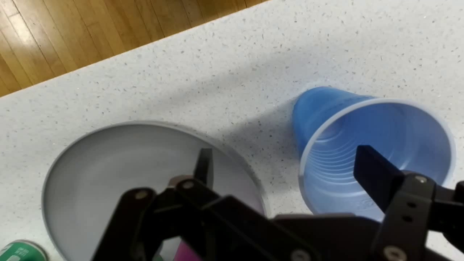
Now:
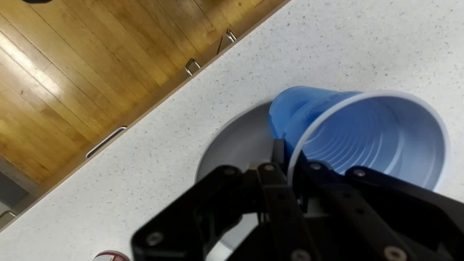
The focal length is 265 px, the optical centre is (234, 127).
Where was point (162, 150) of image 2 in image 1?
[22, 135]
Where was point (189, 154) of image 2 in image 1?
[50, 149]
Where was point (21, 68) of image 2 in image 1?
out of view
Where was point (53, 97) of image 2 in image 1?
[8, 47]
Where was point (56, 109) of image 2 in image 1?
[7, 60]
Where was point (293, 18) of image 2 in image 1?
[187, 47]
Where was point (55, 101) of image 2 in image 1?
[8, 51]
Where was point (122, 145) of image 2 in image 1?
out of view
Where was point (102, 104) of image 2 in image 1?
[57, 72]
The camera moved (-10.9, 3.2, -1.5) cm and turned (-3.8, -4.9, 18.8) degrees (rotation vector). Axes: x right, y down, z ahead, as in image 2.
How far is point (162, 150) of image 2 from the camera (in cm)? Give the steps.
Match in image 1: (22, 135)
Lens distortion: small
Without the rotation = (22, 135) rotated by (3.8, 4.9, -18.8) degrees = (68, 178)
Disparity in x = 68 − 162 = -94 px
Pixels from centre = 68 − 234 = -166 px
Depth = (focal length × move right − pixels from centre × move ahead) ÷ disparity = (265 × (-10.9) − (-166) × (-1.5)) ÷ (-94) = (-2888.5 − 249) ÷ (-94) = -3137.5 ÷ (-94) = 33.4 cm
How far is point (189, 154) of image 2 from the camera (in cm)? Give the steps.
Match in image 1: (50, 149)
Lens distortion: small
Without the rotation = (50, 149) rotated by (3.8, 4.9, -18.8) degrees = (96, 182)
Disparity in x = 96 − 189 = -93 px
Pixels from centre = 96 − 234 = -138 px
Depth = (focal length × move right − pixels from centre × move ahead) ÷ disparity = (265 × (-10.9) − (-138) × (-1.5)) ÷ (-93) = (-2888.5 − 207) ÷ (-93) = -3095.5 ÷ (-93) = 33.3 cm
